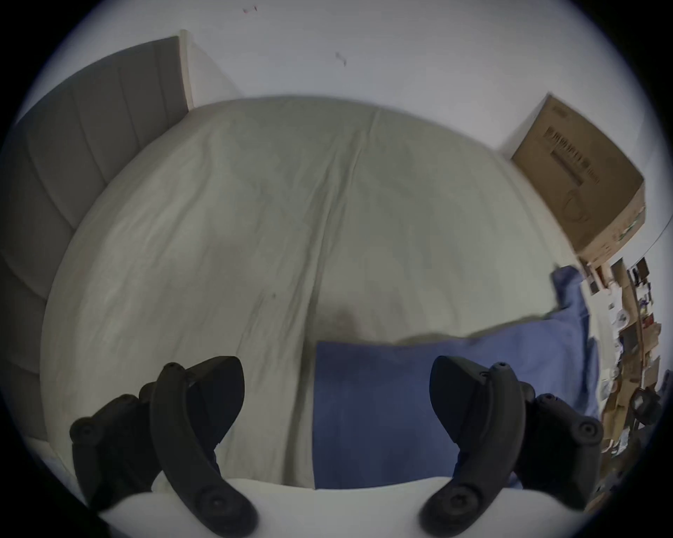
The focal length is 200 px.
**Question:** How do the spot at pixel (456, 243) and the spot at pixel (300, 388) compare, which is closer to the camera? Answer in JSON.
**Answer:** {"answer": "spot at pixel (300, 388)"}

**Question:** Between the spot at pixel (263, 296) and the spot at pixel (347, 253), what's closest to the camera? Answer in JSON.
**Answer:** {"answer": "spot at pixel (263, 296)"}

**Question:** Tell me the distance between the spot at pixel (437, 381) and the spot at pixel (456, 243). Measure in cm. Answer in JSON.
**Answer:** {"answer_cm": 20.9}

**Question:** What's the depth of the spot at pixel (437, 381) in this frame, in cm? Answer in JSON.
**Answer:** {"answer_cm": 8.2}

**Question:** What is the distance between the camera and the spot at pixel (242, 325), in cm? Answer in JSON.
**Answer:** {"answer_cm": 15.4}

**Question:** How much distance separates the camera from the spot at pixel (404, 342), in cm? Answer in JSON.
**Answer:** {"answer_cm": 16.4}

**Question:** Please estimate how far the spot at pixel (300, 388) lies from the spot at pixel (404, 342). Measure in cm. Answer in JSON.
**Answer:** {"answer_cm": 9.6}

